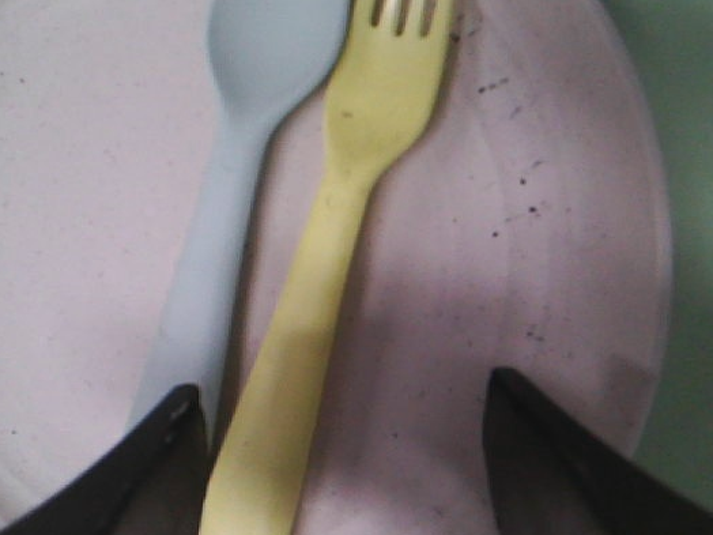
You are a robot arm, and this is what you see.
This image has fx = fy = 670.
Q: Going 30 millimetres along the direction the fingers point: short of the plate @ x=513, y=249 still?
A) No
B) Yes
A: B
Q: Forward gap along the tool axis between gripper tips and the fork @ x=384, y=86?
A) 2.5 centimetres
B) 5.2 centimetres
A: B
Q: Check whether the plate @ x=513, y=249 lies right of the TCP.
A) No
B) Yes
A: B
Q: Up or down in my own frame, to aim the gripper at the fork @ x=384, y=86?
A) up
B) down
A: A
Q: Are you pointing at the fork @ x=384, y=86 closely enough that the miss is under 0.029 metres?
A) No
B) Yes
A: A
